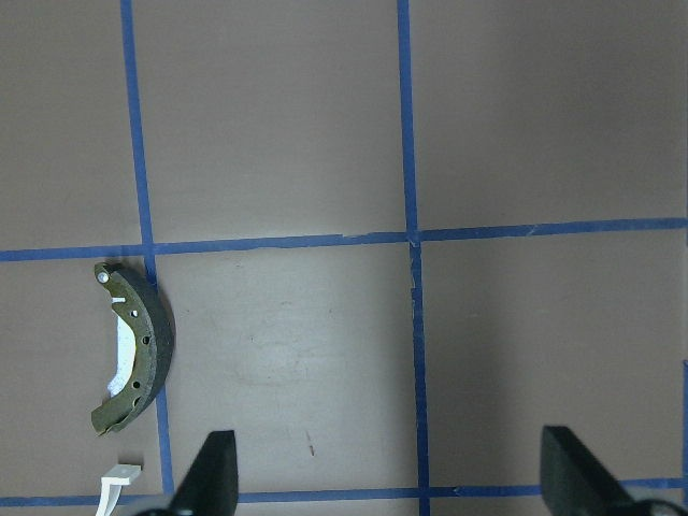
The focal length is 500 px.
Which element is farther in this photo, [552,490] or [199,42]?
[199,42]

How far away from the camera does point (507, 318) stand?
45.4 centimetres

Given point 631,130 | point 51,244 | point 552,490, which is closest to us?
point 552,490

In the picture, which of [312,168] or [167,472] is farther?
[167,472]

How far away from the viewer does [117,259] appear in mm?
459

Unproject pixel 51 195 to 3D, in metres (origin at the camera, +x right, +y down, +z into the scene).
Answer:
(-0.274, -0.058, 0.454)

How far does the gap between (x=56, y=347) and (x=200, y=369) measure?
13.9 centimetres

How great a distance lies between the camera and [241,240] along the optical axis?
0.452 meters

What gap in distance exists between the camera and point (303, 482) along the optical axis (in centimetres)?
48.2

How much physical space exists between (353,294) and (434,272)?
0.076 metres

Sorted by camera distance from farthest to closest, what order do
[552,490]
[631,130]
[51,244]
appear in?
[51,244]
[631,130]
[552,490]

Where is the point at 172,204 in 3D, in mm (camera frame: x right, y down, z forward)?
(-162, -49, 451)

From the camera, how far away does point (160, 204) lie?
451mm

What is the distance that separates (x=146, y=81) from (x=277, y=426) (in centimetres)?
33.4

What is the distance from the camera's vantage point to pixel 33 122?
44.5cm

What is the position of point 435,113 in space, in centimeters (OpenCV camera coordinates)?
(7.1, -12.6, 43.2)

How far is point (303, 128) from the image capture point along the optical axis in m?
0.438

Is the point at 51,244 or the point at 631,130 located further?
the point at 51,244

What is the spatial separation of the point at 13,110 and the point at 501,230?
0.446 meters

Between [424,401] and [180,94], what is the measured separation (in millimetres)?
352

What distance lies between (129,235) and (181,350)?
0.116 metres

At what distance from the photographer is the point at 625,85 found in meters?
0.422

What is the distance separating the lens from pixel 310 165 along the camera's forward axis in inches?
17.39
